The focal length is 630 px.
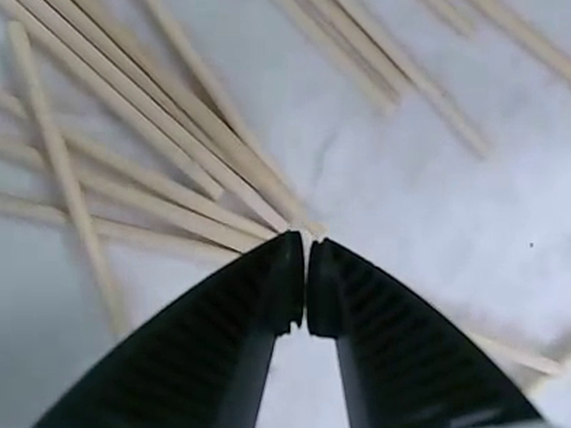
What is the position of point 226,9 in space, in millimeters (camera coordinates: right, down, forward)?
(-20, -68, 209)

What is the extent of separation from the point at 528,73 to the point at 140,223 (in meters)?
0.137

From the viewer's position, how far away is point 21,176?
21.2 cm

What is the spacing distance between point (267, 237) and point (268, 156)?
0.087ft

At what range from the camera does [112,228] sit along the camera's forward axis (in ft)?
0.688

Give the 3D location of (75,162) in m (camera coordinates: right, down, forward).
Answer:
(-0.067, -0.017, 0.211)

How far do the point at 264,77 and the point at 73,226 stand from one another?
78mm

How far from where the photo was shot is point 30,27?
0.211m

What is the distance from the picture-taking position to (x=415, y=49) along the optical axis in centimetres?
20.5

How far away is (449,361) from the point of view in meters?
0.097

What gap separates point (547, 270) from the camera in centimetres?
20.2

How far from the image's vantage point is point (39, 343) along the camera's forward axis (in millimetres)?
211

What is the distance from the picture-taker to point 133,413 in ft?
0.294

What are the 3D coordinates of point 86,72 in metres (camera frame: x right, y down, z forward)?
(-0.064, -0.046, 0.210)

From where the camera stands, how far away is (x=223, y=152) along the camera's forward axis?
0.208 meters

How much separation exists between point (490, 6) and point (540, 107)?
3.8 centimetres

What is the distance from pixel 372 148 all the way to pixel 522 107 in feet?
0.171

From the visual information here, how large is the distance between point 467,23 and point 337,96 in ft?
0.165
